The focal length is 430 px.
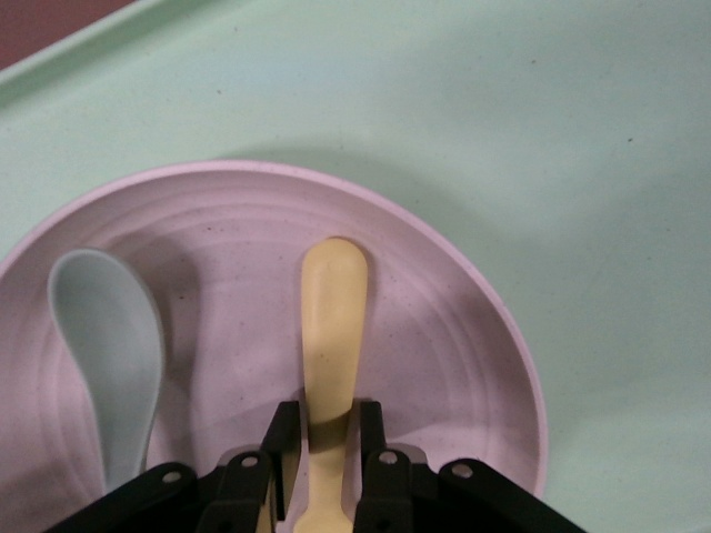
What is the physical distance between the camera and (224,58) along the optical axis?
0.461 ft

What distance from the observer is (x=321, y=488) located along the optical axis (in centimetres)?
16.0

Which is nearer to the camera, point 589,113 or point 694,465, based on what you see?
point 589,113

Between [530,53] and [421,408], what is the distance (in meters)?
0.13

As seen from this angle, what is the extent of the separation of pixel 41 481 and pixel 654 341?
0.786 feet

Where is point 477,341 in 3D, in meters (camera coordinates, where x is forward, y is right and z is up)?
(0.147, 0.041, -0.025)

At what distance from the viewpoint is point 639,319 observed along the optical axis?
0.505 ft

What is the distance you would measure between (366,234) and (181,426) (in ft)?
0.35

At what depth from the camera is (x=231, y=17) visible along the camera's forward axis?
0.452 ft

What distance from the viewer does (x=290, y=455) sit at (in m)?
0.14

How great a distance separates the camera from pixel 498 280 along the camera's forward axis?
0.15m

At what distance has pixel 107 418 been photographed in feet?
0.51

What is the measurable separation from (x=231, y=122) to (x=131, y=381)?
0.10m

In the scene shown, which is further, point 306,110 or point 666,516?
point 666,516

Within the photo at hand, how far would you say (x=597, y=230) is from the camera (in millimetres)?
148

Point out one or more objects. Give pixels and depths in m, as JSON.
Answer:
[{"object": "pale yellow fork", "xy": [333, 323], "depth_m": 0.144}, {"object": "beige speckled plate", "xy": [443, 323], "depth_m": 0.150}, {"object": "grey-green spoon", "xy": [111, 345], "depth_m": 0.152}, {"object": "light green tray", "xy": [557, 133], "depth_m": 0.142}]

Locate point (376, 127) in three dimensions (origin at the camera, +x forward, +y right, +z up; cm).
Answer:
(14.4, 0.6, 4.7)
